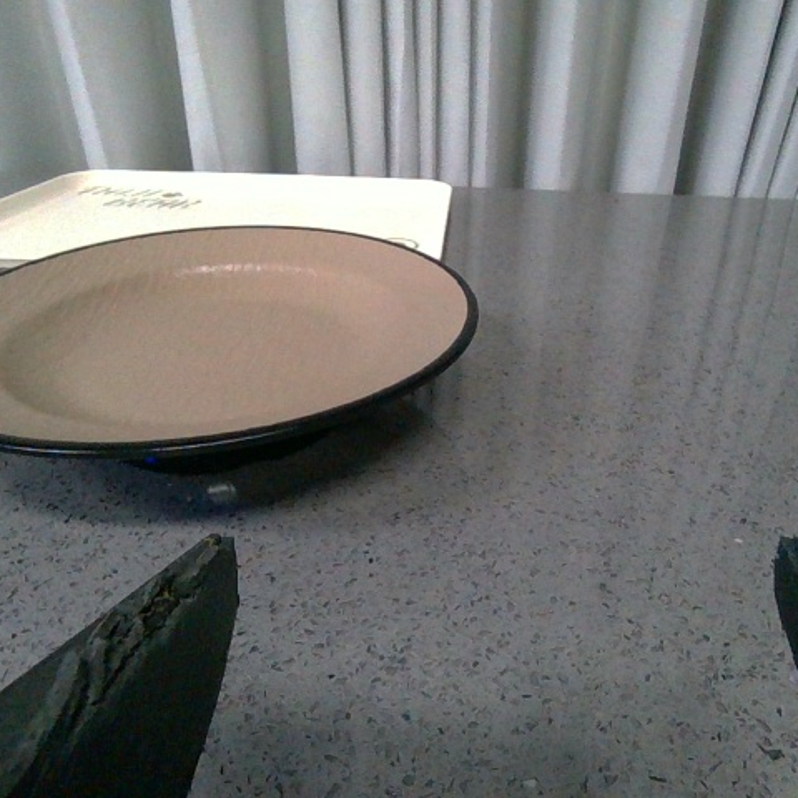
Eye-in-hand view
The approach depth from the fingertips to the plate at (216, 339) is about 208 mm.
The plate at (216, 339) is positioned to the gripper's left.
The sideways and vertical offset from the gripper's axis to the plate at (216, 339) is 112 mm to the left and 58 mm down.
